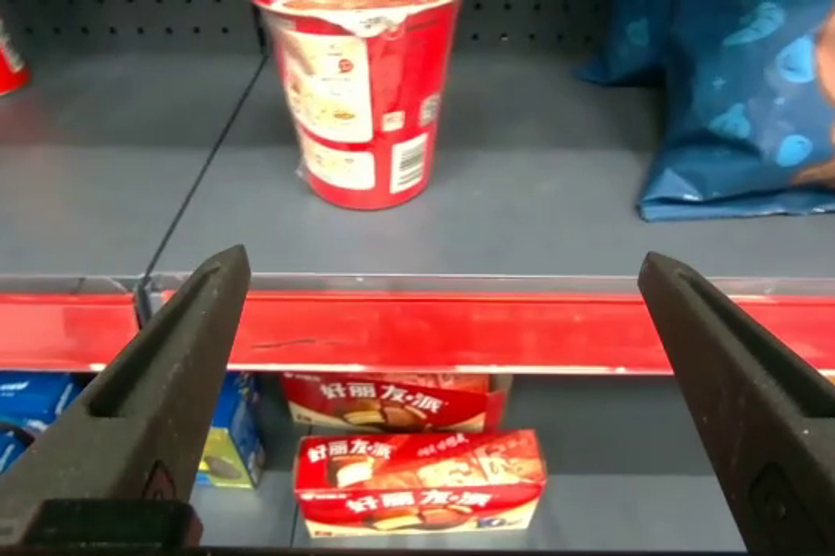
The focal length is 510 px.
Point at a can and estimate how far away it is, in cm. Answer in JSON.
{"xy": [363, 49], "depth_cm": 21.2}
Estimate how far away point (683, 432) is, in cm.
65.1
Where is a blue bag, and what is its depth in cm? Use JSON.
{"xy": [790, 69], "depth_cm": 24.3}
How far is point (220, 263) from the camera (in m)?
0.111
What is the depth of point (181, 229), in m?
0.277
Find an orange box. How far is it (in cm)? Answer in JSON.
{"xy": [380, 483], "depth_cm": 50.2}
